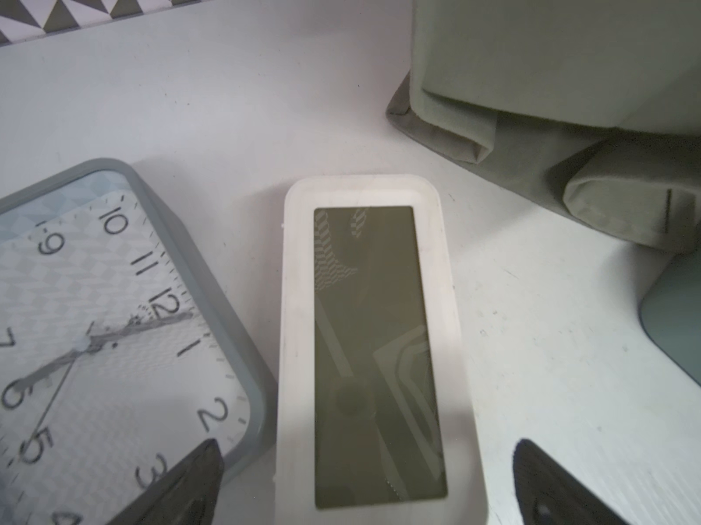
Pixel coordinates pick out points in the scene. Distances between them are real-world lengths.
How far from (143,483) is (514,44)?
0.209 meters

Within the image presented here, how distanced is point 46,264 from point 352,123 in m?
0.196

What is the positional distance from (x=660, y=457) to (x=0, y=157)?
424 mm

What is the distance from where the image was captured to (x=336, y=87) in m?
0.234

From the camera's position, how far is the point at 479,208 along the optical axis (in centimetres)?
19.9

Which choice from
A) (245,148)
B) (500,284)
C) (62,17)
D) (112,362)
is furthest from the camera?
(62,17)

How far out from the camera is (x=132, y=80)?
22.4 cm

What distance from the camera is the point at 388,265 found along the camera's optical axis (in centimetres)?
12.7

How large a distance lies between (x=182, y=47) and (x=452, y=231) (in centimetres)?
25.7

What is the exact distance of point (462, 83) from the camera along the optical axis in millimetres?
140

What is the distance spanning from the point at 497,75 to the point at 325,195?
88 millimetres

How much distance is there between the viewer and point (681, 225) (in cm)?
18.4

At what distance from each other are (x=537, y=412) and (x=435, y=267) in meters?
0.096

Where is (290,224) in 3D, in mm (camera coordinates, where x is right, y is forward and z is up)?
(-27, 130, 15)

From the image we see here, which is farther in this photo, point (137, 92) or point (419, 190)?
point (137, 92)

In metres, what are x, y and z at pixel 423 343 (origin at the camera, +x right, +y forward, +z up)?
(0.028, 0.115, -0.030)

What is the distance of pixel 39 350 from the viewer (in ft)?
0.405

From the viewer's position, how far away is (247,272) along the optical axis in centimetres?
16.5

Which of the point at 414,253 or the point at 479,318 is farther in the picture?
the point at 479,318

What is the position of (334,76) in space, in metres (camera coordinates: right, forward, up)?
(-0.013, 0.239, 0.140)

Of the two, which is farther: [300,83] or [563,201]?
[300,83]

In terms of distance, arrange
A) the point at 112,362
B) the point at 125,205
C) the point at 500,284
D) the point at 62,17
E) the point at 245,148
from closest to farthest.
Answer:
the point at 112,362 → the point at 125,205 → the point at 500,284 → the point at 245,148 → the point at 62,17

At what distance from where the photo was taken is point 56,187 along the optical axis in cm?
13.6
